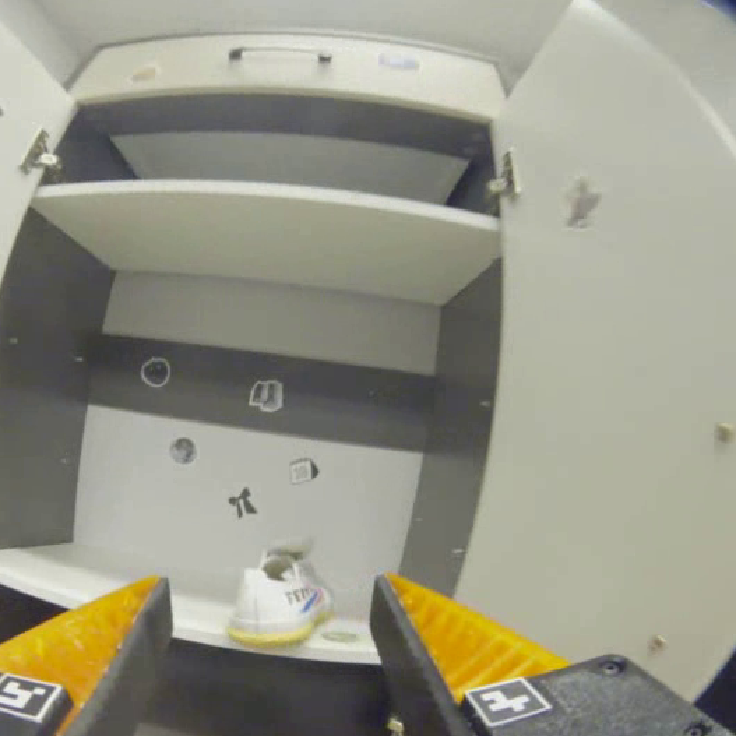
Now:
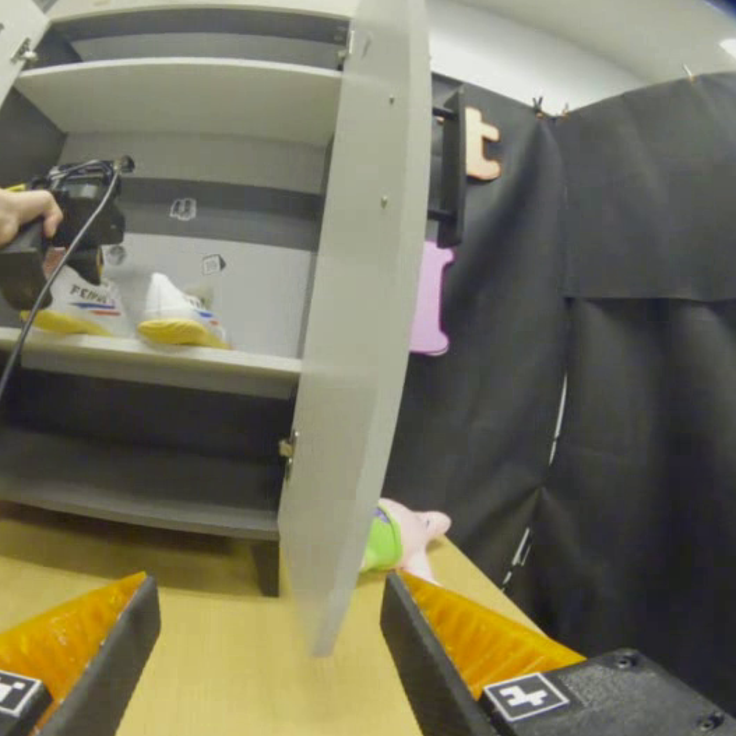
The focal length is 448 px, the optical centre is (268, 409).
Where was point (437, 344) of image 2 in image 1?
hidden
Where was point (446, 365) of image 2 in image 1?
hidden
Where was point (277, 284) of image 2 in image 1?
[381, 494]
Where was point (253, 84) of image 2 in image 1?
[368, 231]
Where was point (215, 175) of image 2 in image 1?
[308, 346]
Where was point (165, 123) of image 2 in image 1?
[241, 269]
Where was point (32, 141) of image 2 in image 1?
[65, 280]
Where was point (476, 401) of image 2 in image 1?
hidden
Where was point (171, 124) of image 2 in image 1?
[248, 271]
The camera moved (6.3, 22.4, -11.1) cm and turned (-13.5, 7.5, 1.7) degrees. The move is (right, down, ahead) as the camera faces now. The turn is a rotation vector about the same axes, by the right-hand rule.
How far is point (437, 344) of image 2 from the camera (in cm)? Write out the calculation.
Match in image 1: hidden, so can't triangulate
Depth ~ 97.1 cm
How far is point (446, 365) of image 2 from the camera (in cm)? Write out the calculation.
Match in image 1: hidden, so can't triangulate
Depth ~ 104.0 cm
